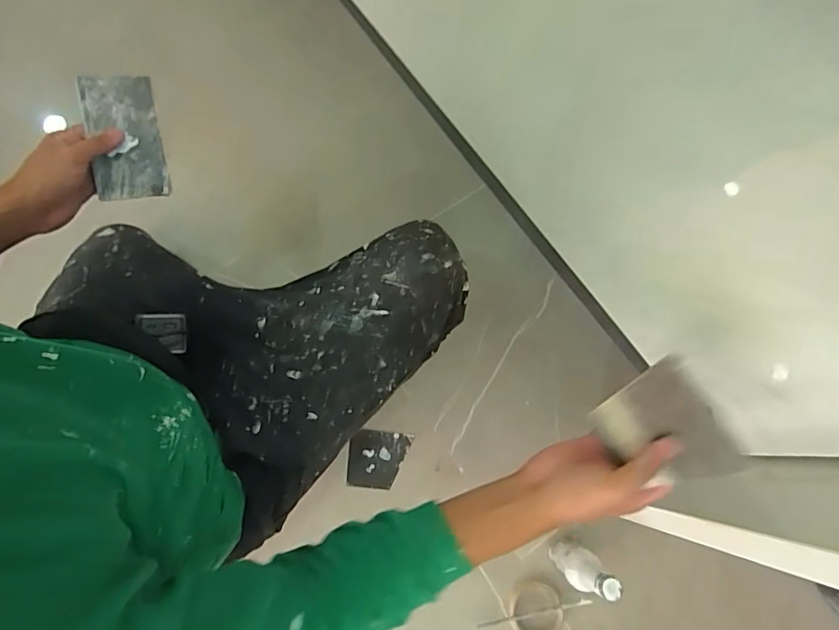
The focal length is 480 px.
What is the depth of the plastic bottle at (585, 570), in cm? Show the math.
Edge pixels: (557, 540), (614, 602)
True size ≈ 12.4 cm
Size in the image = √((614 − 557)² + (602 − 540)²) = 84 px
Distance from the camera = focal length × true size ÷ size in the image = 480 × 12.4 ÷ 84 = 70.9 cm
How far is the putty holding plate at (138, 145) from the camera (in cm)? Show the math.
Edge pixels: (112, 76), (135, 199)
True size ≈ 14.3 cm
Size in the image = √((135 − 112)² + (199 − 76)²) = 125 px
Distance from the camera = focal length × true size ÷ size in the image = 480 × 14.3 ÷ 125 = 54.9 cm
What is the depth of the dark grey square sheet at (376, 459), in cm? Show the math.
Edge pixels: (349, 444), (411, 444)
True size ≈ 11.1 cm
Size in the image = 411 − 349 = 62 px
Distance from the camera = focal length × true size ÷ size in the image = 480 × 11.1 ÷ 62 = 85.9 cm
